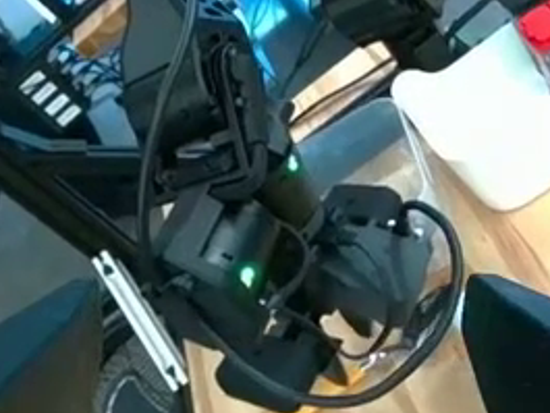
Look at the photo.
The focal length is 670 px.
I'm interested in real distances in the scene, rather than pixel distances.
[request] Straight-line distance, the point at (30, 364) to the point at (165, 291)?
[reply] 0.282 m
[request] Of the point at (30, 364) and the point at (32, 268), which lies nearer to the camera?
[reply] the point at (30, 364)
[request] The point at (1, 281) is how far from the camera?
[reply] 3.041 m
[request] how far between the point at (517, 343) and the point at (1, 281)
[reply] 3.236 m
[request] Between the point at (517, 343) and the point at (225, 183), which is nearer the lens?
[reply] the point at (517, 343)
